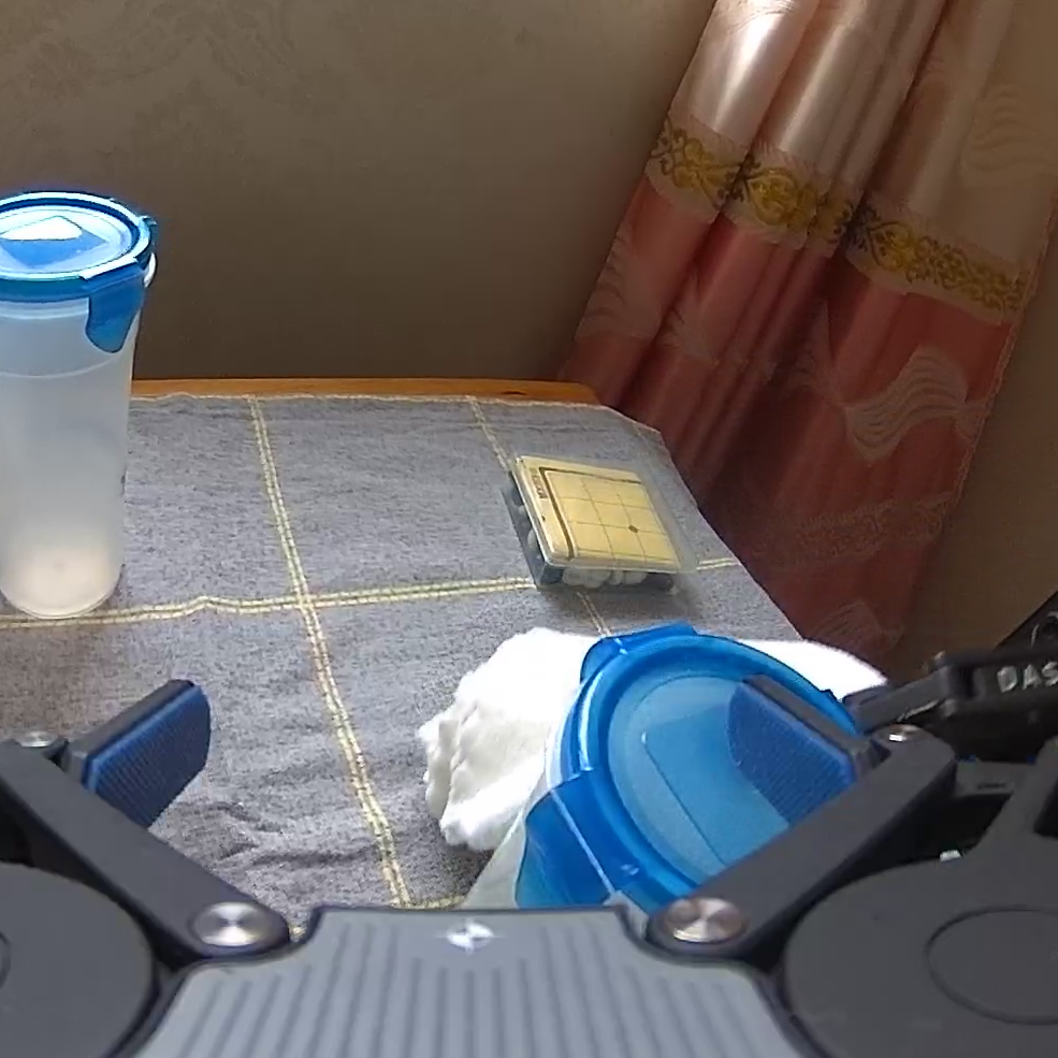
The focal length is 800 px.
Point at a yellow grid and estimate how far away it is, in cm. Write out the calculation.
Position in the image: (607, 518)
Edge pixels: (511, 519), (668, 527)
Size in the image = sqrt((668 - 511)^2 + (527 - 519)^2) = 157 px
Real size ≈ 9.2 cm
Depth = focal length * real size / size in the image = 800 * 9.2 / 157 = 46.9 cm
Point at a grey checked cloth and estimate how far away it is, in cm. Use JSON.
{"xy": [306, 507], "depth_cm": 41.4}
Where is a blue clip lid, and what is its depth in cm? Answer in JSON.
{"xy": [666, 781], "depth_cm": 14.1}
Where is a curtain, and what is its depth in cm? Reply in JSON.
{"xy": [854, 206], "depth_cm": 69.9}
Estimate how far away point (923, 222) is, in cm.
65.6
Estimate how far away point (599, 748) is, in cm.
14.2
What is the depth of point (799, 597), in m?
0.91
